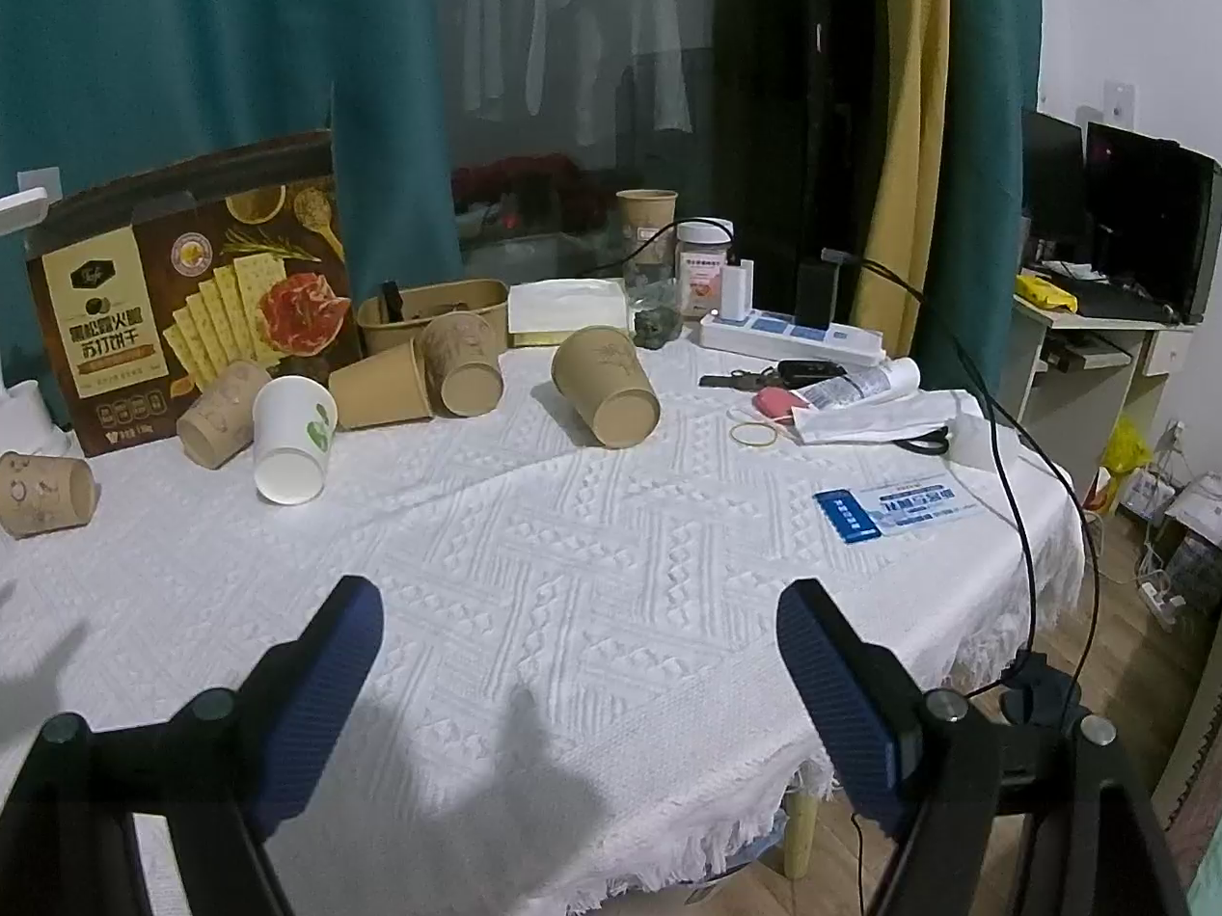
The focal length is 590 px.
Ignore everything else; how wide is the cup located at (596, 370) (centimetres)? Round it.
6 cm
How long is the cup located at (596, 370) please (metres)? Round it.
0.10 m
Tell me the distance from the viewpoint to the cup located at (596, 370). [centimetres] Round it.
44 cm
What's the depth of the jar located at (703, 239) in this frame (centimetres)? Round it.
63 cm
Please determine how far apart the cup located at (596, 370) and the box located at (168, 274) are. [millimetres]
399 mm
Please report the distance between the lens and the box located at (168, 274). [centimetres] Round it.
43 cm
